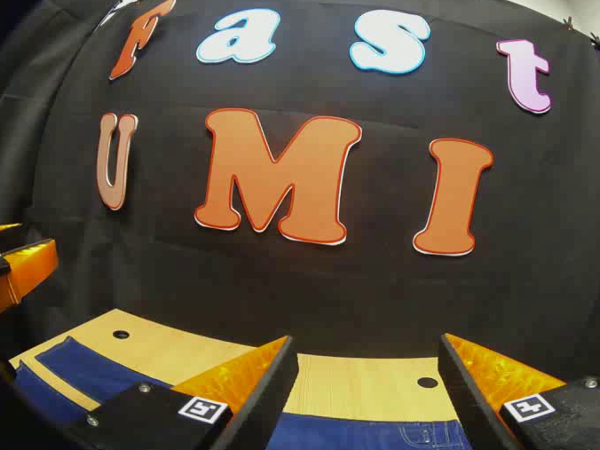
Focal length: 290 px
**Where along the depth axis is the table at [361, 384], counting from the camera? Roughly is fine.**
618mm

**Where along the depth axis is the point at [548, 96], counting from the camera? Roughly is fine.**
491mm

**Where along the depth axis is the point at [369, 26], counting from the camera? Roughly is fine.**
553mm

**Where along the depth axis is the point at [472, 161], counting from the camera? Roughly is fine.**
582mm

